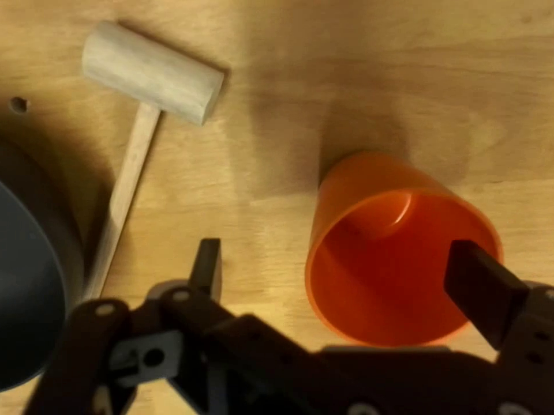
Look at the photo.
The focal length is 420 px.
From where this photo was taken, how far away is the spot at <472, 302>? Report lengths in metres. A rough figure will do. 0.15 meters.
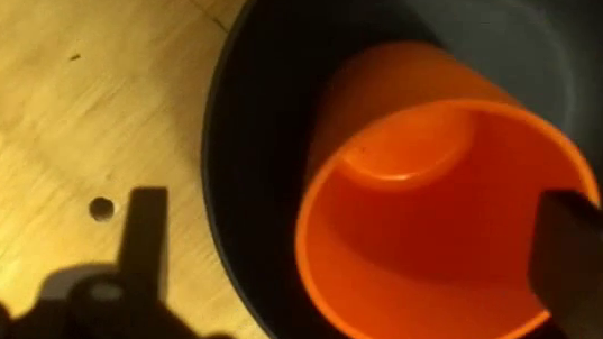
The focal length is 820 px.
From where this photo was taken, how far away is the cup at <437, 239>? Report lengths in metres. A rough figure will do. 0.27 meters.
